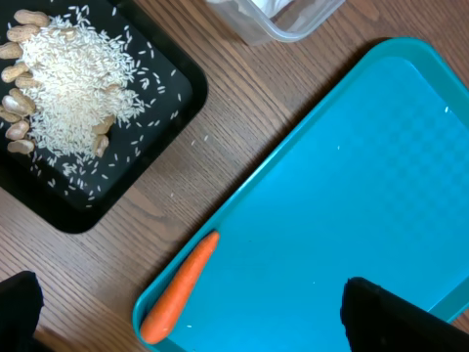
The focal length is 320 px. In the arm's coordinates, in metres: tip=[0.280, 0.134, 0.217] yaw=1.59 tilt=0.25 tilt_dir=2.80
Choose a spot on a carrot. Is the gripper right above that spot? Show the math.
Carrot: pixel (159, 322)
Going straight down, the gripper lands at: (170, 161)
Error right in the image ≈ -0.012 m
Error up in the image ≈ -0.161 m
Image right, in the arm's axes = (cos(yaw), sin(yaw)) = (cos(1.59), sin(1.59)) = (-0.019, 1.000)
Image up, in the arm's axes = (-sin(yaw), cos(yaw)) = (-1.000, -0.019)
Move = error right × image right + error up × image up = -0.012 × (-0.019, 1.000) + (-0.161) × (-1.000, -0.019) = (0.161, -0.009) m
Target = tip + move = (0.280, 0.134) + (0.161, -0.009) = (0.441, 0.125) m
Distance to move = √(0.161² + (-0.009)²) = 0.161 m
Lined up (within 0.02 m)? 0.161 ≥ 0.02, so no
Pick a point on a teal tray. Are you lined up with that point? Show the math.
Teal tray: pixel (370, 200)
Going straight down, the gripper lands at: (170, 161)
Error right in the image ≈ 0.214 m
Error up in the image ≈ -0.043 m
Image right, in the arm's axes = (cos(yaw), sin(yaw)) = (cos(1.59), sin(1.59)) = (-0.019, 1.000)
Image up, in the arm's axes = (-sin(yaw), cos(yaw)) = (-1.000, -0.019)
Move = error right × image right + error up × image up = 0.214 × (-0.019, 1.000) + (-0.043) × (-1.000, -0.019) = (0.039, 0.215) m
Target = tip + move = (0.280, 0.134) + (0.039, 0.215) = (0.319, 0.349) m
Distance to move = √(0.039² + 0.215²) = 0.219 m
Lined up (within 0.02 m)? 0.219 ≥ 0.02, so no
